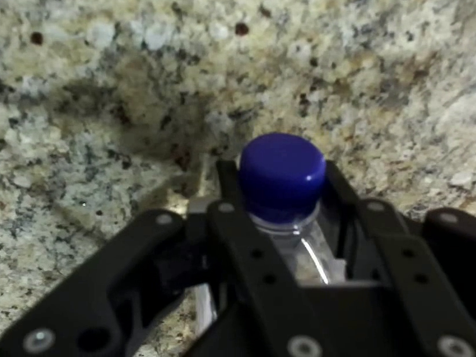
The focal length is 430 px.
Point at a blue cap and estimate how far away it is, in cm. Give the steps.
Location: (282, 161)
Edges: (274, 223), (287, 134)
Apparent size = √((287 - 274)² + (223 - 134)²) = 90 px
True size ≈ 3.2 cm
Depth = focal length × true size / apparent size = 430 × 3.2 / 90 = 15.3 cm
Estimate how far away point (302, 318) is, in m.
0.075
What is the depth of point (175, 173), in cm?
19.5
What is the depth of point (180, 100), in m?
0.173
